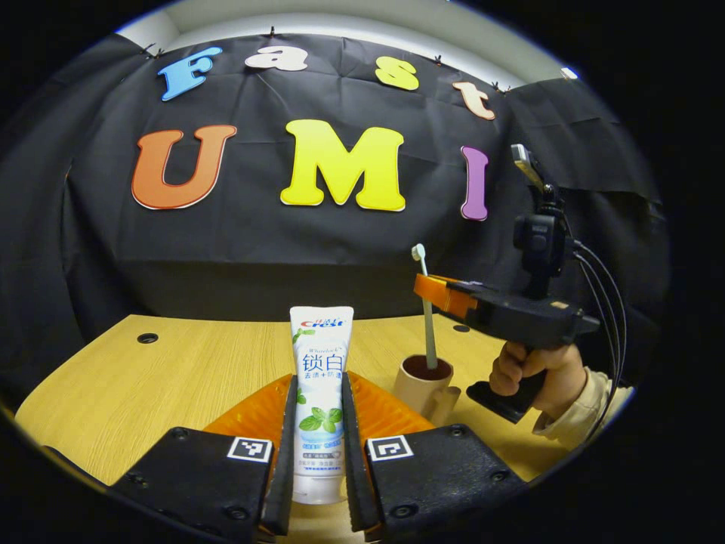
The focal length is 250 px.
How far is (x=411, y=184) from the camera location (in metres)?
0.649

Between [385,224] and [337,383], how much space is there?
1.857 ft

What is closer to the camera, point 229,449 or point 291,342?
point 229,449

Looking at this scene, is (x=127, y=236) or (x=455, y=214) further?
(x=455, y=214)

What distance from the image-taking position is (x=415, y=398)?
235 millimetres

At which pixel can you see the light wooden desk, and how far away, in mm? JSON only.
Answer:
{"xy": [180, 378], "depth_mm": 264}

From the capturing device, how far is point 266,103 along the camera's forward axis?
1.554 feet

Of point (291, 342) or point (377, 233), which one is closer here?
point (291, 342)

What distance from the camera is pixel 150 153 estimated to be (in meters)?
0.366

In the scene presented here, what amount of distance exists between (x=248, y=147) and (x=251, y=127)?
0.247ft

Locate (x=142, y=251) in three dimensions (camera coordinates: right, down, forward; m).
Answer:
(-0.519, -0.063, 0.399)

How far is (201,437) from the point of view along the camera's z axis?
51 mm

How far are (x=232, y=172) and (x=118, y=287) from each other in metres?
0.456

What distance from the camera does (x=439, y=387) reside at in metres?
0.228

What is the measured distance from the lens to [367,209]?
0.613 meters

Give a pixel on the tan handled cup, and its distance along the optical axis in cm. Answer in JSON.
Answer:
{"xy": [422, 386], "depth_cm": 23.0}

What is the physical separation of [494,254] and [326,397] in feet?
2.761

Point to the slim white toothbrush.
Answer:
(428, 332)

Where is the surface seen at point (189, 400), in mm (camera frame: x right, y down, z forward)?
(-229, 206, 225)

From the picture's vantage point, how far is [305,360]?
12.6cm

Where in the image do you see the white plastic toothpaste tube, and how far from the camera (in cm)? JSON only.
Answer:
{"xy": [321, 378], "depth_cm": 11.9}
